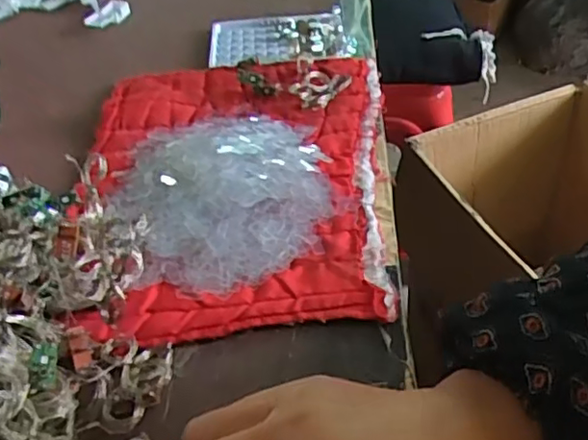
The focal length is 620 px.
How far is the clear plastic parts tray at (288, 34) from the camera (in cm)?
61.8
